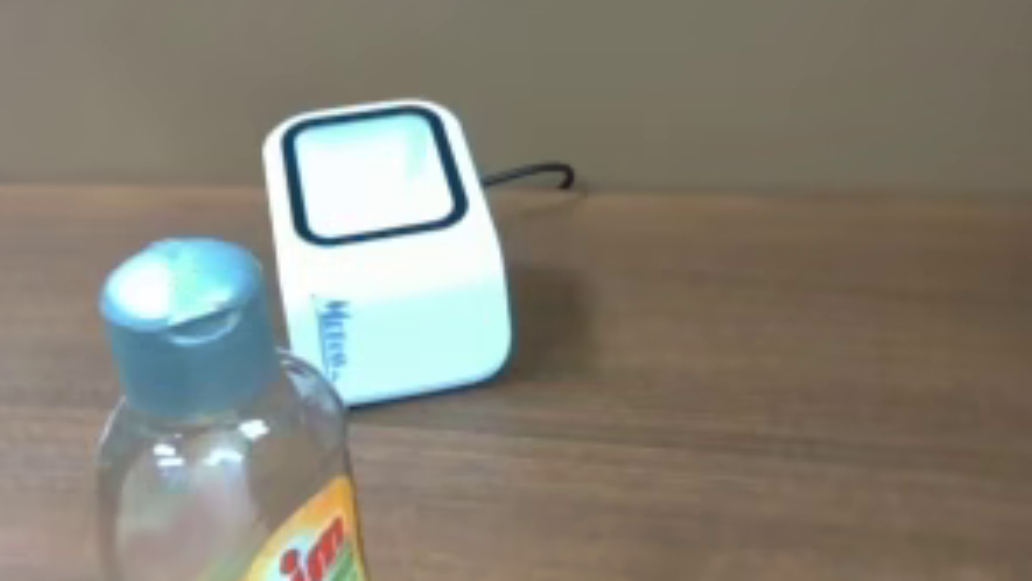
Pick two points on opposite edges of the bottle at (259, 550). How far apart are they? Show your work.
Real size ~ 5.3 cm
Opposite edges: (105, 577), (357, 533)
Size in pixels = sqrt((357 - 105)**2 + (577 - 533)**2) = 256 px
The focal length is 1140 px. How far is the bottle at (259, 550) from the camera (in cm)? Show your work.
Depth = focal length * real size / size in pixels = 1140 * 5.3 / 256 = 23.6 cm
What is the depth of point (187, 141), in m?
0.684
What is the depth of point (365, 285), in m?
0.448
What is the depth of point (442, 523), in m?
0.396
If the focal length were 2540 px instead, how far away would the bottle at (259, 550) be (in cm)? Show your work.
Depth = focal length * real size / size in pixels = 2540 * 5.3 / 256 = 52.6 cm
